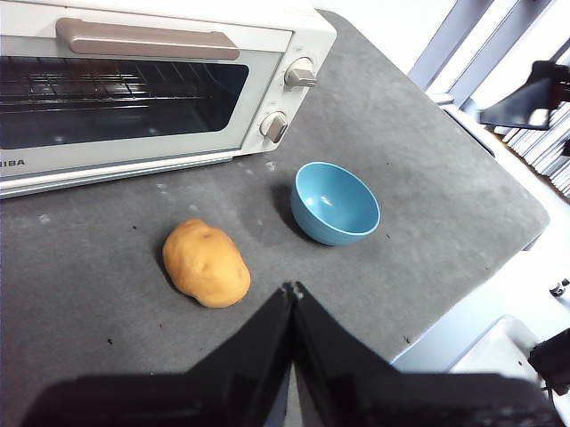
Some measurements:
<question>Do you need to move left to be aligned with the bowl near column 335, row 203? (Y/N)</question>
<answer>N.</answer>
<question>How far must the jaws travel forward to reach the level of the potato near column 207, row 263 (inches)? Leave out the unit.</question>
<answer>8.5</answer>
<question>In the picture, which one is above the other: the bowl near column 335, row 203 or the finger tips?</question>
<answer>The bowl near column 335, row 203.</answer>
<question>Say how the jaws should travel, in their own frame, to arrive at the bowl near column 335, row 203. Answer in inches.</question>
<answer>right: 2.3; down: 4.3; forward: 16.6</answer>
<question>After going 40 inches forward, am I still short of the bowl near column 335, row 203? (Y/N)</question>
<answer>N.</answer>
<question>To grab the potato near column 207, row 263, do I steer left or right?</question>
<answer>left</answer>
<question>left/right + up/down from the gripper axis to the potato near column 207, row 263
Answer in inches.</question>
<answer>left: 3.0; down: 3.8</answer>
